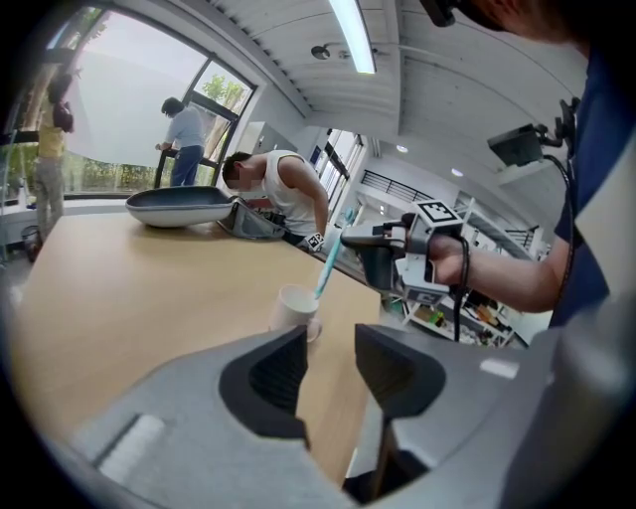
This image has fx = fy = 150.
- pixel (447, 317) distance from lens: 6.1 feet
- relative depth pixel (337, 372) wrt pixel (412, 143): -5.2 feet
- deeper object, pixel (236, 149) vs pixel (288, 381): pixel (236, 149)
